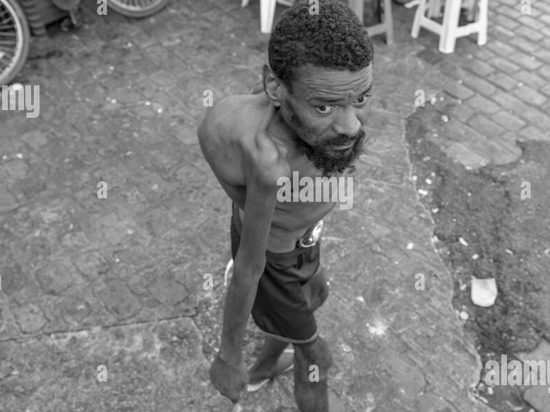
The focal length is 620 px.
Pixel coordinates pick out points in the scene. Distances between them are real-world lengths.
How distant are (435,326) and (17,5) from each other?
4.42 meters

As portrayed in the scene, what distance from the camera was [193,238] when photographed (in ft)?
14.2

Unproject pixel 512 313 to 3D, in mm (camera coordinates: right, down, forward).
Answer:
(1487, 673, 3781)

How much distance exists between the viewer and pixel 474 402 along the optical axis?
11.1 feet

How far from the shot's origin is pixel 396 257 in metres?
4.15

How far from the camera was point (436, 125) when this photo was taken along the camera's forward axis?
5.19 meters

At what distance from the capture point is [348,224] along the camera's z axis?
4383mm

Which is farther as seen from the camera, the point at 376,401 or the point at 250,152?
the point at 376,401

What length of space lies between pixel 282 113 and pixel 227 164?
0.29 metres

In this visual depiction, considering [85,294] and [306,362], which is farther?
[85,294]

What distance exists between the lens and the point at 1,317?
3.92 meters

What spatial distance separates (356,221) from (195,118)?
1.77 meters

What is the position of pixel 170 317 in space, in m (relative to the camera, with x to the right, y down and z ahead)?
(-0.64, 0.69, 3.86)

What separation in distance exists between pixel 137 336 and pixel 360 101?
2369 mm

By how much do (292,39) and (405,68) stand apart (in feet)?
13.8

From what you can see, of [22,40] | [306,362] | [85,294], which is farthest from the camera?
[22,40]

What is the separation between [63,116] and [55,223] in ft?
4.29

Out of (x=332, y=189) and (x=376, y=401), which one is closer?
(x=332, y=189)

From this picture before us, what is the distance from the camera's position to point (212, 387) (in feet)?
11.6

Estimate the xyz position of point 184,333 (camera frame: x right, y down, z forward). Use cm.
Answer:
(-54, 77, 377)

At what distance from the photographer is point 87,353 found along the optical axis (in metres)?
3.69

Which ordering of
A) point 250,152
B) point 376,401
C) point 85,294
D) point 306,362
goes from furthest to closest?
point 85,294 > point 376,401 > point 306,362 > point 250,152

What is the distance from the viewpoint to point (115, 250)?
4295mm
